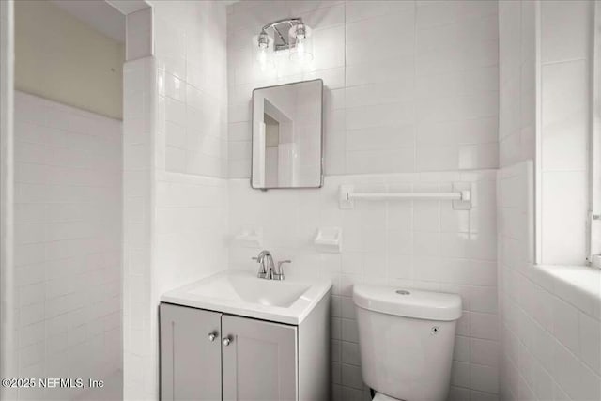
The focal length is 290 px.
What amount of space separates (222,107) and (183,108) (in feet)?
1.07

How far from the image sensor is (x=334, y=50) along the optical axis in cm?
151

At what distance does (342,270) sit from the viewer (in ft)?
4.86

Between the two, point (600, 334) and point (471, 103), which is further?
point (471, 103)

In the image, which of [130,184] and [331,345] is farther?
[331,345]

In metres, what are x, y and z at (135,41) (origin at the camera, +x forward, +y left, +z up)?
(1.27, 0.72, 0.69)

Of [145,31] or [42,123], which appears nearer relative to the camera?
[145,31]

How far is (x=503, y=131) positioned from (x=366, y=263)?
32.5 inches

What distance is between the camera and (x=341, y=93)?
1.50 meters

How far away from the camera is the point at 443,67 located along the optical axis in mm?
1338

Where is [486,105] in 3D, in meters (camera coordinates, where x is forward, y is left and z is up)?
(1.28, -0.82, 0.42)

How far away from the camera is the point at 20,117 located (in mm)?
1521

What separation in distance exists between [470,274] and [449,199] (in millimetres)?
349

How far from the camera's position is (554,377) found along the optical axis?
0.76 m

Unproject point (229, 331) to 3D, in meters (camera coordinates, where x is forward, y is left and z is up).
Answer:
(1.13, 0.28, -0.51)

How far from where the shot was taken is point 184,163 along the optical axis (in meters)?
1.41

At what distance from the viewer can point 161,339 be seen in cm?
125

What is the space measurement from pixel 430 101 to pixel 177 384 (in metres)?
1.68

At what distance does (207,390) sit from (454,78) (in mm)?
1716

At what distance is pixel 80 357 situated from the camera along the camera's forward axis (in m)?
1.81

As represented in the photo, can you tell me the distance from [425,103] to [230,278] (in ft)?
4.32

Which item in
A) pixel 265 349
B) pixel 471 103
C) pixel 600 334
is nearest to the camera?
pixel 600 334

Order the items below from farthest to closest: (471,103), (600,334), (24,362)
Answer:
(24,362) → (471,103) → (600,334)
